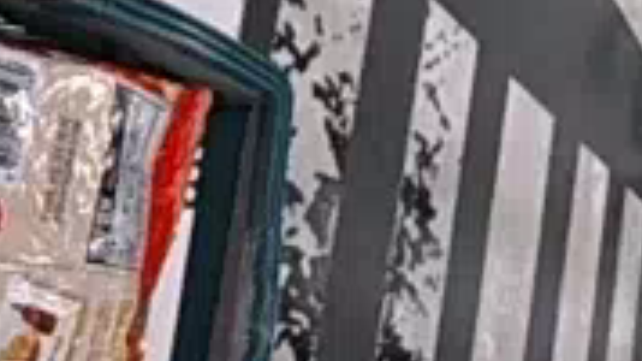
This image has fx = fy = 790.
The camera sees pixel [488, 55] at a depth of 9.7 ft.
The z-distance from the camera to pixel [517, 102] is 10.5 ft.
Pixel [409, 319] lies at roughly 8.2 ft from the camera.
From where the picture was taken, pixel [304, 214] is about 6.5 ft away.
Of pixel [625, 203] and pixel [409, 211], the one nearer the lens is pixel [409, 211].
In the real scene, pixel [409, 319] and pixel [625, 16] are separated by 8.8 ft, point to point.
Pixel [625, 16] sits 14.7 ft from the camera.
